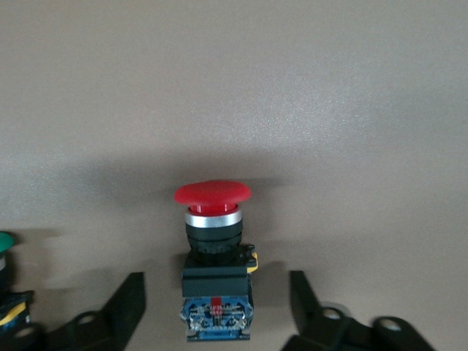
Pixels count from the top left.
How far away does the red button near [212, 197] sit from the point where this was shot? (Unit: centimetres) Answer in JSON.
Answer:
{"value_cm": 14.2}
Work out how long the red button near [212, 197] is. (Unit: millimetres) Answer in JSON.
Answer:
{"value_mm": 40}
